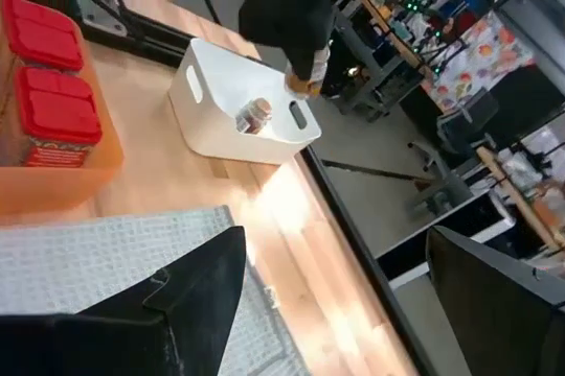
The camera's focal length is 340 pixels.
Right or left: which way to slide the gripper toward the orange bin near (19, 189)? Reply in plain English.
Measured against the claw, the orange bin near (19, 189) lies left.

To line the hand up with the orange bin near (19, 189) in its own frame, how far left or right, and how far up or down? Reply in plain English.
To line the gripper up with the orange bin near (19, 189) in its own frame, it should move 8.3 in to the left and 1.1 in down.

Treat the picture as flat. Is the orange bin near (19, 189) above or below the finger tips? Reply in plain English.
In the picture, the orange bin near (19, 189) is above the finger tips.

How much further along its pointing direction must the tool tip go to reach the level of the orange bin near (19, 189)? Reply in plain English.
The gripper's remaining advance to be level with the orange bin near (19, 189) is 4.7 in.

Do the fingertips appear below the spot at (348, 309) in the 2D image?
No.

